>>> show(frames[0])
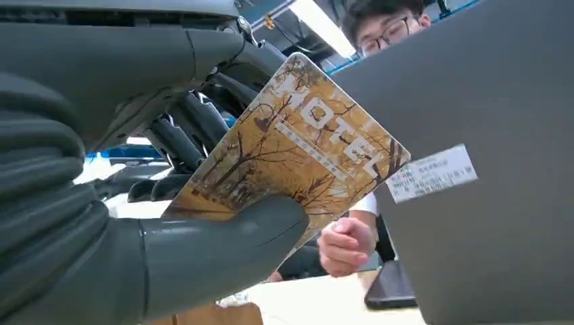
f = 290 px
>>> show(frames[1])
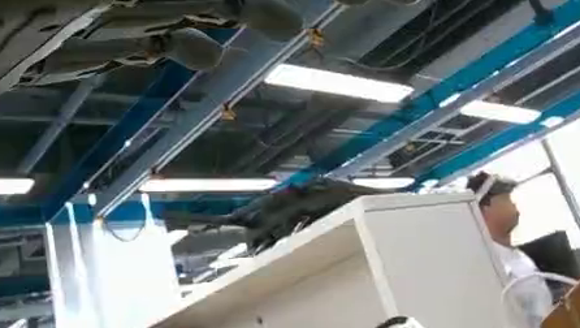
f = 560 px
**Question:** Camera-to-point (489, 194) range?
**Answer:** 209 centimeters

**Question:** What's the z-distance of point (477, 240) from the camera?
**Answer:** 62 centimeters

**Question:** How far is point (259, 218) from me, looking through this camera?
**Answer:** 73 centimeters

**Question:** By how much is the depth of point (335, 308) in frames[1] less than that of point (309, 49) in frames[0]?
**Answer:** 271 centimeters

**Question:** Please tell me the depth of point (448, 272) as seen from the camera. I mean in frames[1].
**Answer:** 58 centimeters

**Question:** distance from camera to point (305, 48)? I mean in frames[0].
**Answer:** 351 centimeters

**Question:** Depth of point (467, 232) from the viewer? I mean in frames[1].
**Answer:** 62 centimeters

